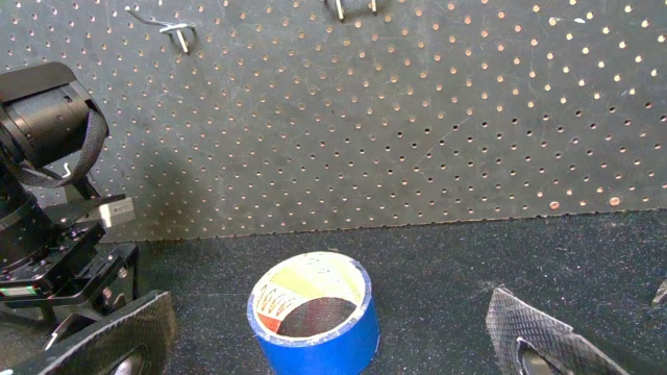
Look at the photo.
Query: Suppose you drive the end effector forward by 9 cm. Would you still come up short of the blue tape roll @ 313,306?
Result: Yes
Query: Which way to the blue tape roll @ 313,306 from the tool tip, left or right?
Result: Left, I think.
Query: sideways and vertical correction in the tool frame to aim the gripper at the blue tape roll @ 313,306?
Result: Go 1.9 cm to the left and 15.8 cm down.
